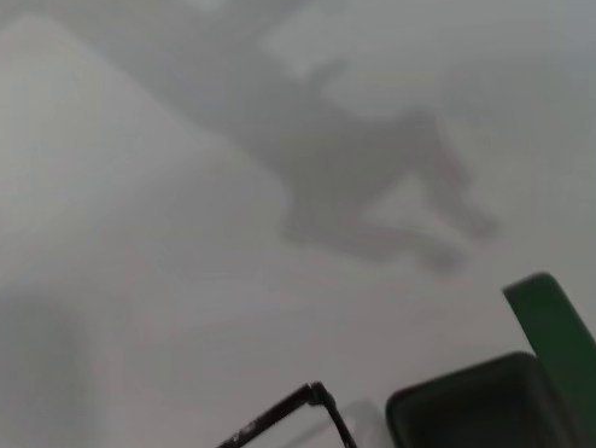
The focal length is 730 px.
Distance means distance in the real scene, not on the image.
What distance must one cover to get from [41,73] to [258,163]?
0.490ft

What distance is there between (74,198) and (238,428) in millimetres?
148

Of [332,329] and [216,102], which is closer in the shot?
[332,329]

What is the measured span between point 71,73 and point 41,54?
0.028 metres

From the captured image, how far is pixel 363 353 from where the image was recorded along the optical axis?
0.976ft

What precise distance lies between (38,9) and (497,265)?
1.048 feet

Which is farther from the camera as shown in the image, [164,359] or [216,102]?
[216,102]

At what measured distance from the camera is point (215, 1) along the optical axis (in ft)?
1.422

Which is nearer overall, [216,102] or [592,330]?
[592,330]

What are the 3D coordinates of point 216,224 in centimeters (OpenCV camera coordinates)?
(-3.8, 0.0, 34.3)

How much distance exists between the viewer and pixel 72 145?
0.382 metres

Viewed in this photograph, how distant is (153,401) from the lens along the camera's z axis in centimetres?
29.9

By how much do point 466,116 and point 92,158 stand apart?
0.190 metres

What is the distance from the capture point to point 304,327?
307mm

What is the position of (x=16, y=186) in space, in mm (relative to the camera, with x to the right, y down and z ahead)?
(-143, -19, 372)

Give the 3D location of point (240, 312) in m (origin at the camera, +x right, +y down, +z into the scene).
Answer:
(-0.025, 0.038, 0.316)

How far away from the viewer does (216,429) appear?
0.289m

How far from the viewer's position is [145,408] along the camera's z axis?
11.71 inches

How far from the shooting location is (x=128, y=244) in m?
0.343

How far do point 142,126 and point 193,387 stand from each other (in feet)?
0.492

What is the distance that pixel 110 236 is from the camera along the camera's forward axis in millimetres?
347
